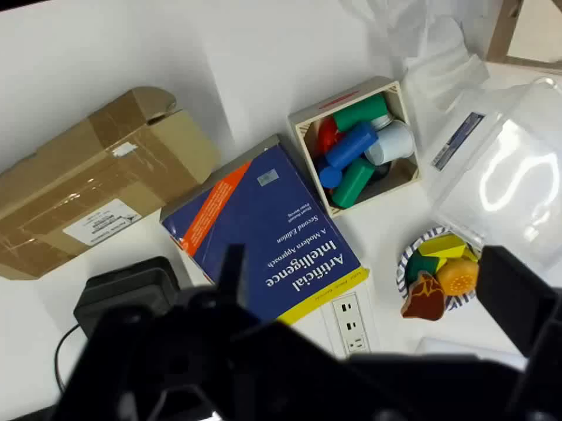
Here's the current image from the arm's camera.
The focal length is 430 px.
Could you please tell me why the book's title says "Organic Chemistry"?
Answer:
It actually says "Artificial Intelligence".
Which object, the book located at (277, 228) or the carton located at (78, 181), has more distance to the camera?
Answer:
the book
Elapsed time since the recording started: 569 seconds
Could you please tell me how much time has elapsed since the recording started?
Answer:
The elapsed time is 569 seconds.
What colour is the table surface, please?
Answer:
White
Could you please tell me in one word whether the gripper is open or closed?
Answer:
Open
